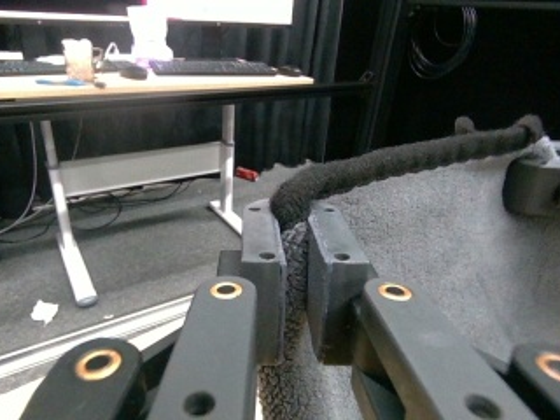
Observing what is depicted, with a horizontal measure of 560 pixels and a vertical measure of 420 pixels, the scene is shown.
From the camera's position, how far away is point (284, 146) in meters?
2.46

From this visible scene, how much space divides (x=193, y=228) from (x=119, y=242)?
33.5cm

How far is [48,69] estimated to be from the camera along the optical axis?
107.2 centimetres

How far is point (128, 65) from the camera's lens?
3.917 feet

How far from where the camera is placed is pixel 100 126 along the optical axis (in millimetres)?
1747

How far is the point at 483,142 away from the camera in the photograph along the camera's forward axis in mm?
164

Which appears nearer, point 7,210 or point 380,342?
point 380,342

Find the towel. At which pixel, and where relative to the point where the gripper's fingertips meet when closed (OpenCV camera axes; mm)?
(440,228), offset (62, 0, 40)

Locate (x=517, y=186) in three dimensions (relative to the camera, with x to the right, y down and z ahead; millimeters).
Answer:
(102, -10, 171)

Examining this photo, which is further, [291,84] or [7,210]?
[7,210]

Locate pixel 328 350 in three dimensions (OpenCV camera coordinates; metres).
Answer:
(0.010, 0.029, 0.080)

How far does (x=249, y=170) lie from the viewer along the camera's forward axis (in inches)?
91.80

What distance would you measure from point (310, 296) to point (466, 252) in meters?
0.11

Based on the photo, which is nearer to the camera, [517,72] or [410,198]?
[410,198]

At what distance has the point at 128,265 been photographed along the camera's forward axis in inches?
58.00

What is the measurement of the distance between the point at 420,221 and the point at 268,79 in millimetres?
1227

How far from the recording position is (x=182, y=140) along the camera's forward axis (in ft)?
6.70

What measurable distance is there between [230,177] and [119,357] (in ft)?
5.73
